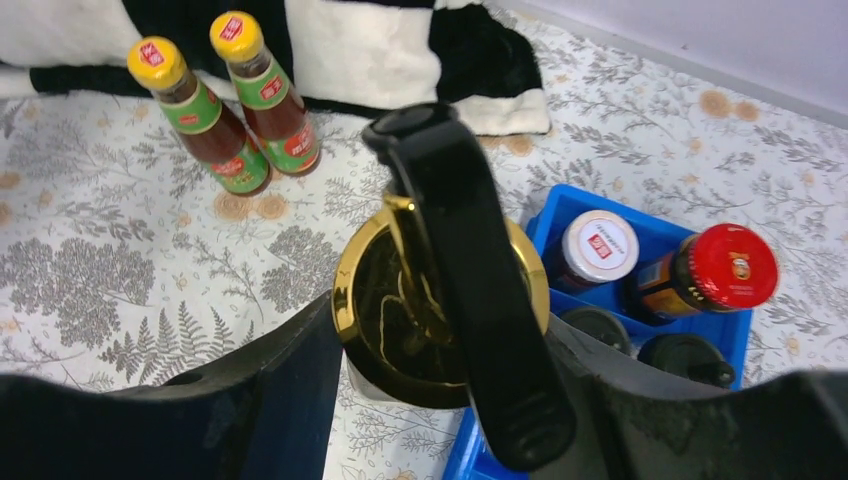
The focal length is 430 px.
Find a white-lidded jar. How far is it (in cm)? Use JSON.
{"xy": [596, 254], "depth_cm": 35.6}
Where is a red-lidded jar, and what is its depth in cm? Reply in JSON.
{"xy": [716, 275], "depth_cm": 31.7}
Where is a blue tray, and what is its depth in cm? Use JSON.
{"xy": [722, 327], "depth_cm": 38.0}
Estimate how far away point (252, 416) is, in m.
0.069
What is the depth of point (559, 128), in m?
0.504
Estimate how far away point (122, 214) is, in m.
0.444
